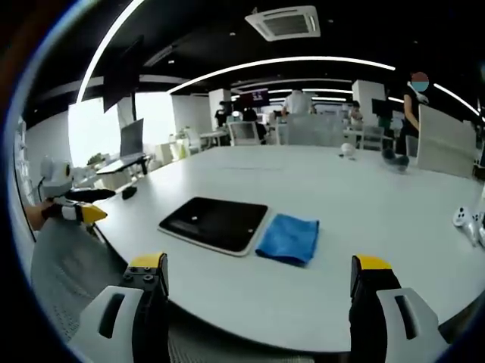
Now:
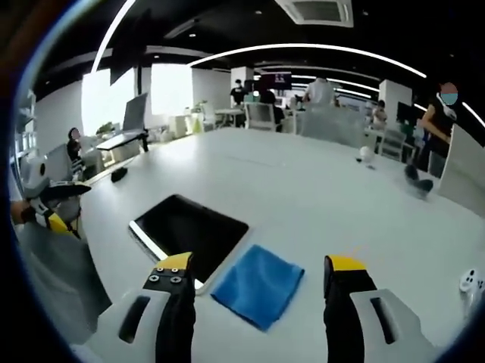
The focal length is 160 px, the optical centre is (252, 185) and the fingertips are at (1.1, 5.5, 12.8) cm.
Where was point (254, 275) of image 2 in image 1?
[285, 231]
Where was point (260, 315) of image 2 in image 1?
[300, 254]
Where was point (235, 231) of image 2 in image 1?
[260, 209]
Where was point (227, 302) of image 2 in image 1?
[271, 251]
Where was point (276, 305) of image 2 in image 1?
[308, 246]
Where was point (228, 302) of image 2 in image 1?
[272, 251]
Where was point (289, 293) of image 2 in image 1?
[314, 237]
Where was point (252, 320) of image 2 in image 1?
[295, 257]
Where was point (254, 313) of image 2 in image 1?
[294, 253]
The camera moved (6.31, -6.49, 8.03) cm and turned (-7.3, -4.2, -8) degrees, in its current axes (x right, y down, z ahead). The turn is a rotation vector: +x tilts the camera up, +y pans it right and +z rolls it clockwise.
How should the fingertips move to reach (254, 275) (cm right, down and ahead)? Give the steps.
In image 1: (285, 231)
Lens distortion: too large to triangulate
Depth ≈ 18.7 cm
Right of the camera ≈ 0.3 cm
Down from the camera ≈ 11.8 cm
From the fingertips = (right, down, depth) − fingertips = (0.3, 11.8, 18.7) − (1.1, 5.5, 12.8) = (-0.8, 6.3, 5.9) cm
Between the fingers? no
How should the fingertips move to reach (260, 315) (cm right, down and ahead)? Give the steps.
In image 1: (300, 254)
Lens distortion: too large to triangulate
Depth ≈ 13.8 cm
Right of the camera ≈ 0.9 cm
Down from the camera ≈ 15.0 cm
From the fingertips = (right, down, depth) − fingertips = (0.9, 15.0, 13.8) − (1.1, 5.5, 12.8) = (-0.2, 9.5, 1.0) cm
Between the fingers? no
